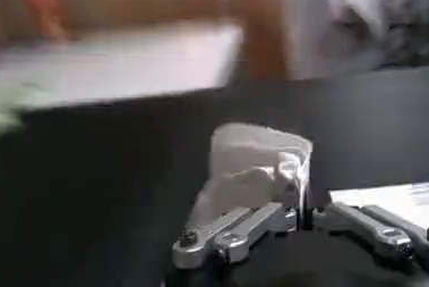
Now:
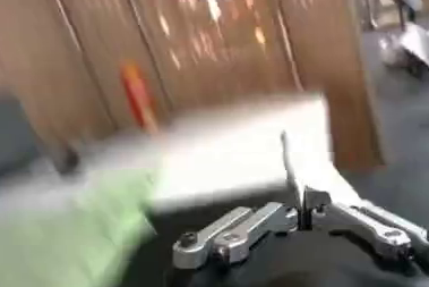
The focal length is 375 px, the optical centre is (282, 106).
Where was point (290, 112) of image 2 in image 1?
[206, 39]
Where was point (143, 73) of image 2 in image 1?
out of view
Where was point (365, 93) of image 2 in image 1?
[282, 28]
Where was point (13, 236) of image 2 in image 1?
out of view
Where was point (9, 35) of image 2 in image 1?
out of view
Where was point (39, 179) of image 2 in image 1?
out of view
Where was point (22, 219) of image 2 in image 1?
out of view
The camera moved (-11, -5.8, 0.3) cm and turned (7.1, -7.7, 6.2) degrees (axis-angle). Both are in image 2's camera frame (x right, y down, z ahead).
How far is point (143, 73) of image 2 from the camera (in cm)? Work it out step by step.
Match in image 1: out of view, so can't triangulate
Depth by eye ≈ 140.3 cm
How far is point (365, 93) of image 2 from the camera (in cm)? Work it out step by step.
Match in image 1: (282, 28)
Lens distortion: small
Without the rotation = (282, 28) rotated by (-7.1, 7.7, -6.2) degrees = (326, 73)
Shift in x = 326 - 365 = -39 px
Pixels from centre = 326 - 282 = 44 px
Depth = (focal length × move right - pixels from centre × move ahead) / shift = (375 × (-11) - 44 × 0.3) / (-39) = (-4125 - 13.2) / (-39) = -4138.2 / (-39) = 106.1 cm
